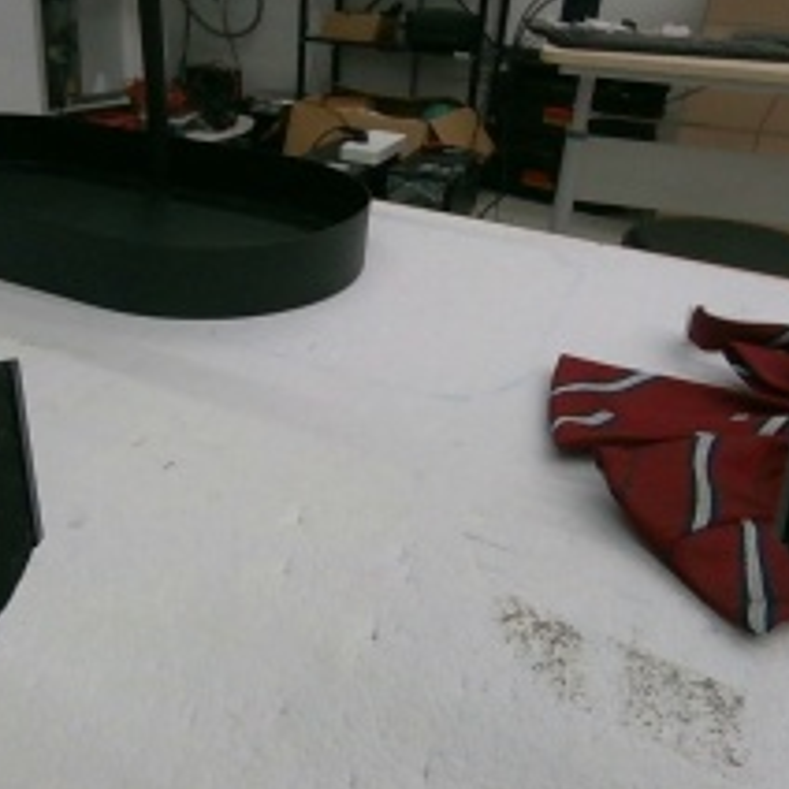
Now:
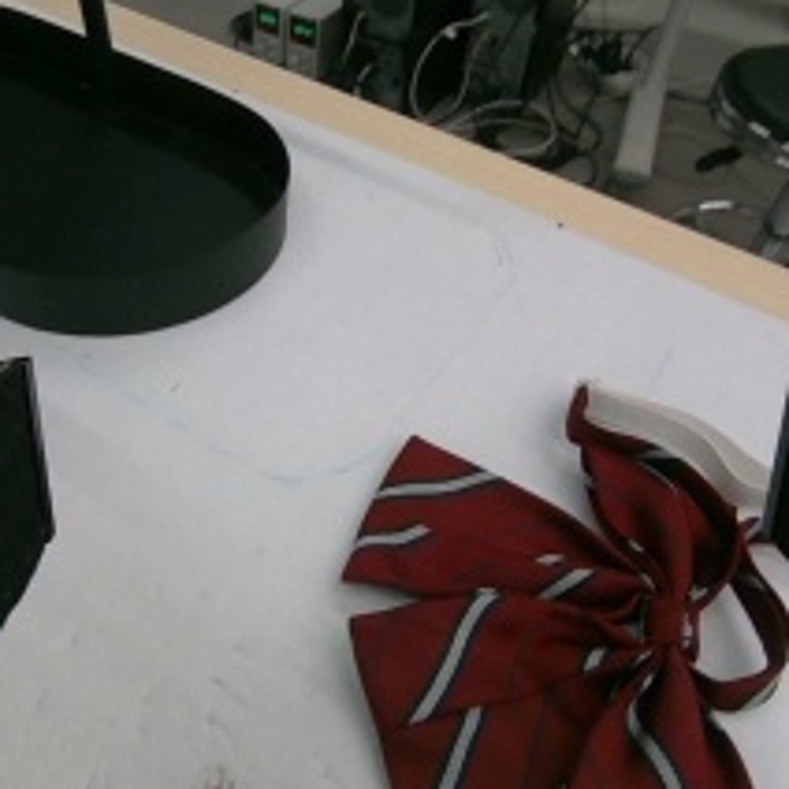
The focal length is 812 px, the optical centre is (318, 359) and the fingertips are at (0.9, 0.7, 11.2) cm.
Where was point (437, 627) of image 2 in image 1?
[676, 461]
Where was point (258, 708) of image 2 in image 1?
[523, 552]
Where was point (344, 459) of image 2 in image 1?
[502, 381]
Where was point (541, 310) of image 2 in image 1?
[619, 287]
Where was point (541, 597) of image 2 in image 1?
[759, 434]
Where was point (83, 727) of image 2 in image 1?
[346, 582]
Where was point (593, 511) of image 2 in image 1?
[753, 387]
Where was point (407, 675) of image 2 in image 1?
[670, 497]
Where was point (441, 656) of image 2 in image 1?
[692, 482]
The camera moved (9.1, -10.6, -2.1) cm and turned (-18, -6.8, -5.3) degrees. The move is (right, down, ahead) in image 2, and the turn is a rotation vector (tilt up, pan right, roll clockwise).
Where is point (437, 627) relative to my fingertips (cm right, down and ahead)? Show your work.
In image 1: (676, 461)
Lens distortion: small
Corrected for the turn = (676, 461) rotated by (18, 6.8, 5.3) degrees = (800, 242)
Shift in y = 242 - 627 = -385 px
Pixels from centre = 242 - 359 = -117 px
Depth = (focal length × move down - pixels from centre × move ahead) / shift = (812 × (-10.6) - (-117) × (-2.1)) / (-385) = (-8607.2 - 245.7) / (-385) = -8852.9 / (-385) = 23.0 cm
Right of the camera = (x - centre x) × depth / focal length = (437 - 318) × 23.0 / 812 = 3.4 cm
Down from the camera = (y - centre y) × depth / focal length = (627 - 359) × 23.0 / 812 = 7.6 cm
Offset = (right, down, depth) - fingertips = (3.4, 7.6, 23.0) - (0.9, 0.7, 11.2) = (2.5, 6.9, 11.8) cm
Between the fingers? no
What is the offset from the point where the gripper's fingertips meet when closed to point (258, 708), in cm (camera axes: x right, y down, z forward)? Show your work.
In image 1: (523, 552)
Lens distortion: small
Corrected for the turn = (523, 552) rotated by (18, 6.8, 5.3) degrees = (615, 318)
Shift in y = 318 - 708 = -390 px
Pixels from centre = 318 - 359 = -41 px
Depth = (focal length × move down - pixels from centre × move ahead) / shift = (812 × (-10.6) - (-41) × (-2.1)) / (-390) = (-8607.2 - 86.1) / (-390) = -8693.3 / (-390) = 22.3 cm
Right of the camera = (x - centre x) × depth / focal length = (258 - 318) × 22.3 / 812 = -1.6 cm
Down from the camera = (y - centre y) × depth / focal length = (708 - 359) × 22.3 / 812 = 9.6 cm
Offset = (right, down, depth) - fingertips = (-1.6, 9.6, 22.3) - (0.9, 0.7, 11.2) = (-2.5, 8.9, 11.1) cm
Between the fingers? no
